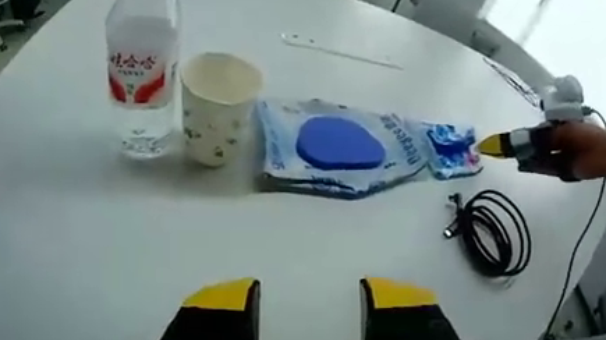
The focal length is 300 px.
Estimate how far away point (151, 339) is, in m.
0.136
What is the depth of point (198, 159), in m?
0.241
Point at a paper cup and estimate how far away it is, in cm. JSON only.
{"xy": [220, 84], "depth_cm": 22.8}
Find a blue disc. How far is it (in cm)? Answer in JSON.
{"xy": [335, 144], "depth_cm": 31.4}
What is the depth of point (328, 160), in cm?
29.2
